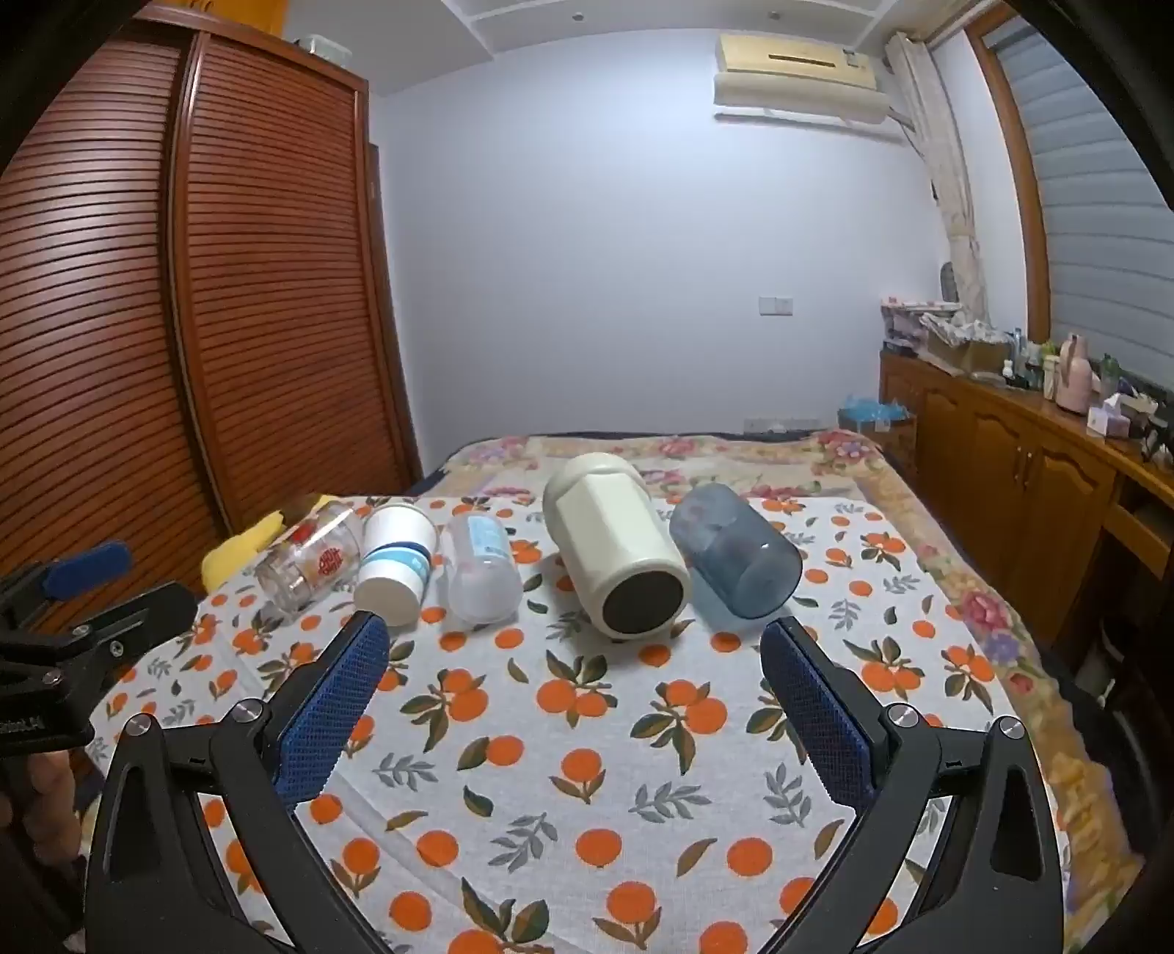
**Question:** With the camera at the origin and axes x right, y down, z forward, what are the coordinates of the cream mug in centimetres?
**Answer:** (2.5, 3.9, 27.7)

**Question:** Write the position of the blue tumbler relative to the camera as x, y, z, in centimetres, using the axes x right, y down, z forward.
**Answer:** (10.8, 4.4, 29.0)

